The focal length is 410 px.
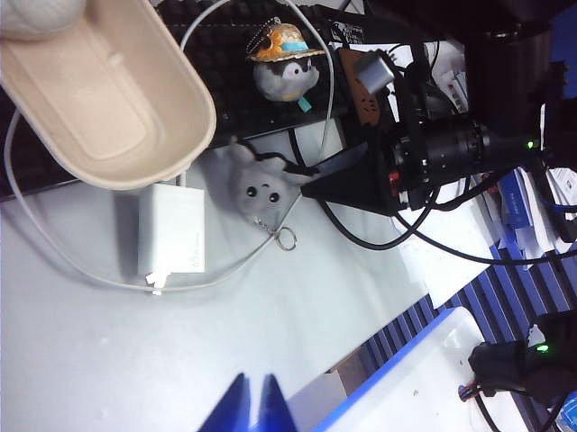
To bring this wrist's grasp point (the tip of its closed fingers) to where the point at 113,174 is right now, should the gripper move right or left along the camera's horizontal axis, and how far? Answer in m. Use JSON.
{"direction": "left", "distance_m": 0.111}

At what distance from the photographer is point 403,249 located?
0.543 meters

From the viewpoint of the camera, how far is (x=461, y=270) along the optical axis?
62.1 cm

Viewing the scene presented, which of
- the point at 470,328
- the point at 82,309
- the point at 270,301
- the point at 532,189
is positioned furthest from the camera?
the point at 532,189

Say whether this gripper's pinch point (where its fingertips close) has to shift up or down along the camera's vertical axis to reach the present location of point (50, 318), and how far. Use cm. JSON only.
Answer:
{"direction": "down", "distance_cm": 2.9}

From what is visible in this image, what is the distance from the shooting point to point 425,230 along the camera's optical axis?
592mm

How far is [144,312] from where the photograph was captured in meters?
0.311

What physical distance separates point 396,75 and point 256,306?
0.234 m

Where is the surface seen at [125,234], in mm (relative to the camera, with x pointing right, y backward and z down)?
(-132, -319, 13)

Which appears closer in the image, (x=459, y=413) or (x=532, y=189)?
(x=459, y=413)

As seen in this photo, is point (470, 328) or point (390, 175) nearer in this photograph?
point (390, 175)

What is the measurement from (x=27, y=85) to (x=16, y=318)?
14.9cm

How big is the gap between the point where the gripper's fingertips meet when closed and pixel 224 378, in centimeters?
26.2

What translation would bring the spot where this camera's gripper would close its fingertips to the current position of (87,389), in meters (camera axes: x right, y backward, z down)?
(-0.129, -0.178, 0.076)

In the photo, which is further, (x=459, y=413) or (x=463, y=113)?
(x=459, y=413)

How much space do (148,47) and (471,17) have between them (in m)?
0.680

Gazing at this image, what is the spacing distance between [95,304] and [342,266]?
25.8 cm

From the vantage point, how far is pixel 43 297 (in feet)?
0.893

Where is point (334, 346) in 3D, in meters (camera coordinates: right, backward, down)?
(0.039, -0.418, 0.132)

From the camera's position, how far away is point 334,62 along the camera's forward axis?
510 mm

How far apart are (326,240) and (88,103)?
0.884ft

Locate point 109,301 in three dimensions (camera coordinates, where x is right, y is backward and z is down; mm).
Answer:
(-135, -297, 61)

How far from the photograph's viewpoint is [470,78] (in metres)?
0.326

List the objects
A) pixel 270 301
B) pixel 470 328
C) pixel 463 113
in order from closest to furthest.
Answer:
pixel 463 113
pixel 270 301
pixel 470 328

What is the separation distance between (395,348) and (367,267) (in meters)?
0.106

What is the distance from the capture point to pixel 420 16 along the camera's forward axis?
755 mm

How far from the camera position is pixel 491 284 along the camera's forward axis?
3.403 ft
